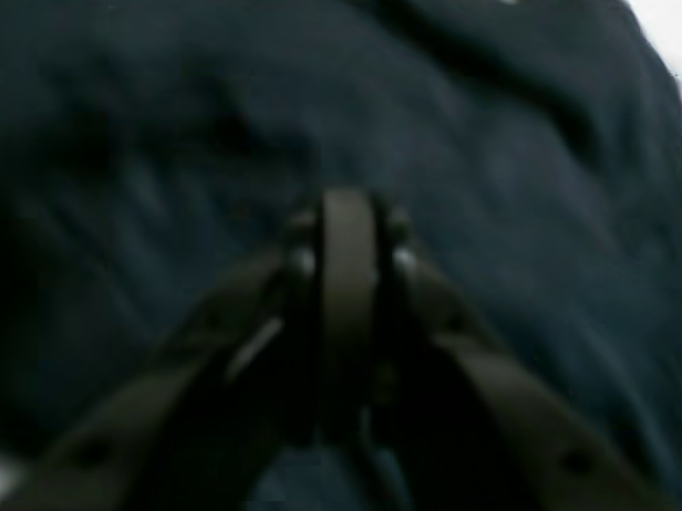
Along the camera's viewing axis, the dark fabric at pixel (165, 84) is 180 mm out.
From where the picture was taken, the spot at (606, 49) is about 280 mm away.
The spot at (0, 145) is at a depth of 156 mm.
The spot at (518, 148) and the dark fabric at pixel (165, 84) are 142 mm apart.
